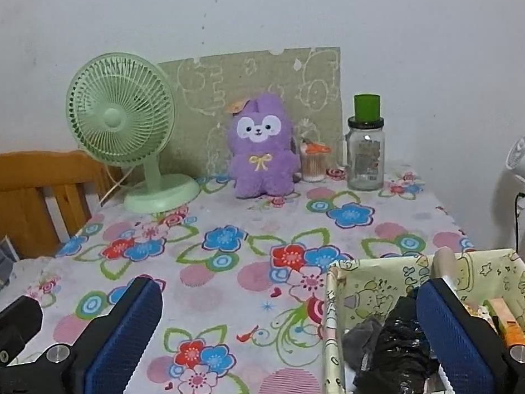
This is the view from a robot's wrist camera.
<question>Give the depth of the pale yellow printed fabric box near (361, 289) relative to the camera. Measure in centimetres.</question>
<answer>31.2 centimetres.</answer>
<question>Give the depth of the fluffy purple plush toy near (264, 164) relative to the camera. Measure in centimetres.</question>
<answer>66.6 centimetres.</answer>
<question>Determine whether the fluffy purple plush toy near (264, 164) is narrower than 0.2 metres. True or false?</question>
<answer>True.</answer>
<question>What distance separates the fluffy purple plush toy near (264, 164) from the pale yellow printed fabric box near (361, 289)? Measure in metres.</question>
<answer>0.398 metres.</answer>
